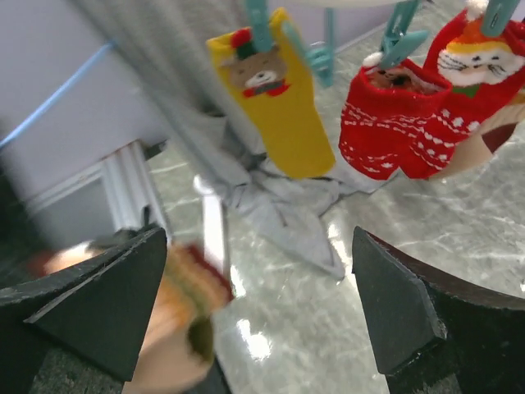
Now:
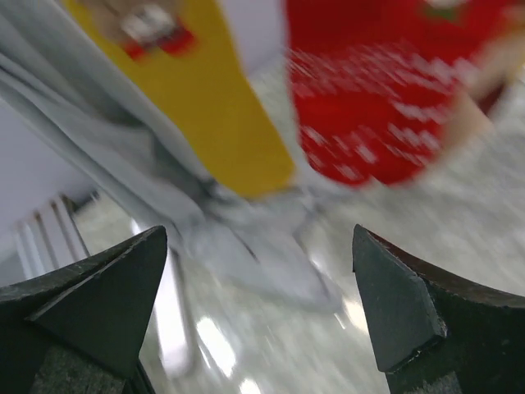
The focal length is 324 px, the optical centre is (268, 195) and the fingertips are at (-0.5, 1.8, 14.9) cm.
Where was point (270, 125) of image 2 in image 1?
[324, 135]
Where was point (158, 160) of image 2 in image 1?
[226, 137]
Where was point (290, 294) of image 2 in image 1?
[307, 259]
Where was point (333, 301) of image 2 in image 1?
[337, 272]
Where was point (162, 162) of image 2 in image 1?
[228, 138]
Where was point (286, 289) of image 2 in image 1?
[304, 255]
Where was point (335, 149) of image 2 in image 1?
[364, 159]
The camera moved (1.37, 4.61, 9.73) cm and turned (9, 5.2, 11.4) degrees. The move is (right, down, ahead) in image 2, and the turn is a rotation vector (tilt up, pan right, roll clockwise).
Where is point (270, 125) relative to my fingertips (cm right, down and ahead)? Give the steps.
Match in image 1: (324, 135)
Lens distortion: small
Corrected for the turn = (324, 135) rotated by (-9, -5.2, -11.4) degrees = (286, 180)
Parallax in y = 180 − 125 = 55 px
Pixels from centre = 180 − 195 = -15 px
Depth = (focal length × move down − pixels from centre × move ahead) / parallax = (324 × 4.61 − (-15) × 9.73) / 55 = (1493.64 − (-145.95)) / 55 = 1639.59 / 55 = 29.8 cm
Right of the camera = (x − centre x) × depth / focal length = (270 − 268) × 29.8 / 324 = 0.2 cm
Down from the camera = (y − centre y) × depth / focal length = (125 − 195) × 29.8 / 324 = -6.4 cm
Offset = (right, down, depth) − fingertips = (0.2, -6.4, 29.8) − (-0.5, 1.8, 14.9) = (0.7, -8.2, 14.9) cm
Would the fingertips close on that exact spot? no
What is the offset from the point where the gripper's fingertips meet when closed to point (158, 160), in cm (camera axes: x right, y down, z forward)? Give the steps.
Match in image 1: (226, 137)
Lens distortion: small
Corrected for the turn = (226, 137) rotated by (-9, -5.2, -11.4) degrees = (191, 200)
Parallax in y = 200 − 160 = 40 px
Pixels from centre = 200 − 195 = 5 px
Depth = (focal length × move down − pixels from centre × move ahead) / parallax = (324 × 4.61 − 5 × 9.73) / 40 = (1493.64 − 48.65) / 40 = 1444.99 / 40 = 36.1 cm
Right of the camera = (x − centre x) × depth / focal length = (158 − 268) × 36.1 / 324 = -12.3 cm
Down from the camera = (y − centre y) × depth / focal length = (160 − 195) × 36.1 / 324 = -3.9 cm
Offset = (right, down, depth) − fingertips = (-12.3, -3.9, 36.1) − (-0.5, 1.8, 14.9) = (-11.8, -5.7, 21.2) cm
Would the fingertips close on that exact spot? no
